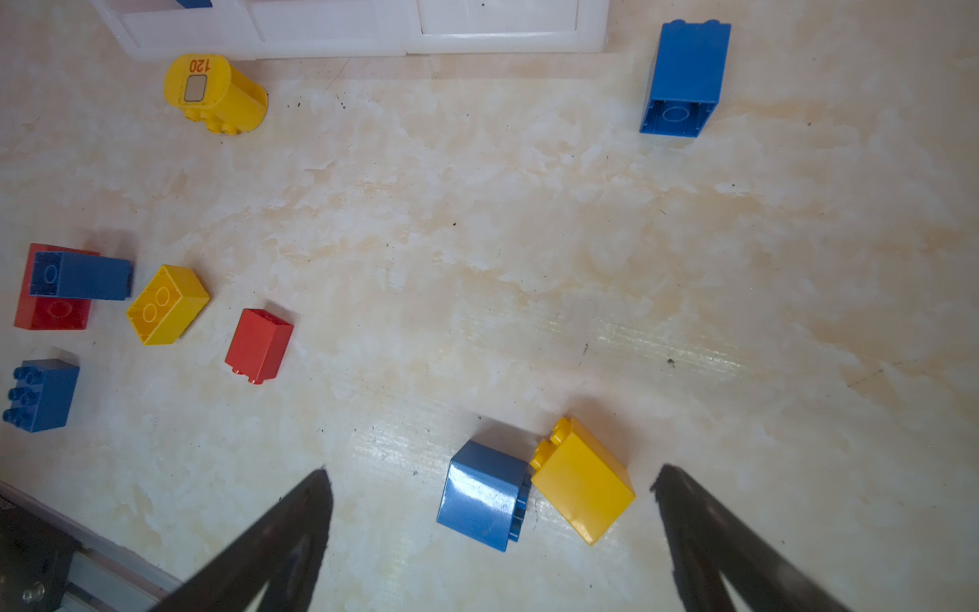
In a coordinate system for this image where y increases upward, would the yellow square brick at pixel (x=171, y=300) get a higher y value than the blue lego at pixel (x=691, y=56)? no
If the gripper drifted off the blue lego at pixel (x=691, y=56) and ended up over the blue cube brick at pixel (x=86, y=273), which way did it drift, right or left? left
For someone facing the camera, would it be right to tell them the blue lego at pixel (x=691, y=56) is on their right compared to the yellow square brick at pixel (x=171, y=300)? no
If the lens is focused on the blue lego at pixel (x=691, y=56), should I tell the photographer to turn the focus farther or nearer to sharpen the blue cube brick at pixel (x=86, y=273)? farther
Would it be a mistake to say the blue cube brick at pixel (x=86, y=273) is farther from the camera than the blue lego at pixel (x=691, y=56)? no
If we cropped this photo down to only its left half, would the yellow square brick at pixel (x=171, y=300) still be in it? yes
